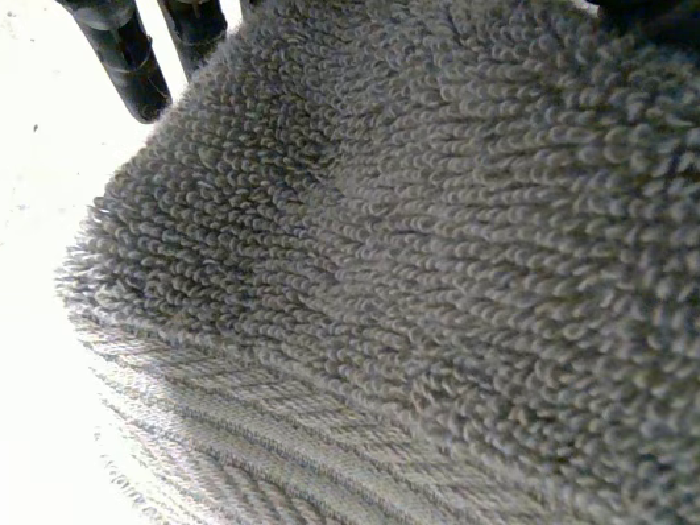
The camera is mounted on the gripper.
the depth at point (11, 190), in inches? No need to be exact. 25 in.
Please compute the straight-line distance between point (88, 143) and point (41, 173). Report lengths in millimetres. 66 mm.
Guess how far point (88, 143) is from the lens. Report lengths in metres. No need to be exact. 0.64 m.
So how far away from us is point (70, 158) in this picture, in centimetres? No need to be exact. 64 cm.
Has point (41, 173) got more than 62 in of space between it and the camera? No.
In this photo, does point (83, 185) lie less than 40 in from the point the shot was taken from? Yes.
